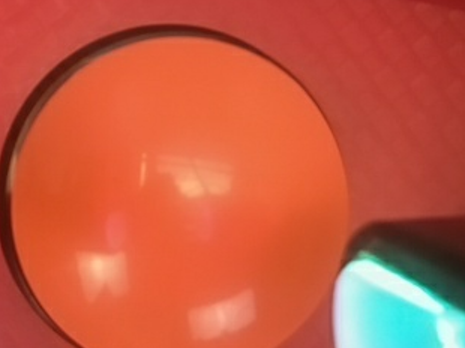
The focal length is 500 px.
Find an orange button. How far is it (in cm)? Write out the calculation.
Pixel: (179, 189)
Endpoints: (8, 204), (347, 204)
Span in the image = 347 - 8 = 339 px
Real span ~ 7.1 cm
Depth = focal length * real span / span in the image = 500 * 7.1 / 339 = 10.5 cm
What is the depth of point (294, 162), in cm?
10.4
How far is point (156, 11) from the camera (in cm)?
13.6
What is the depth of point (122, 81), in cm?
10.2
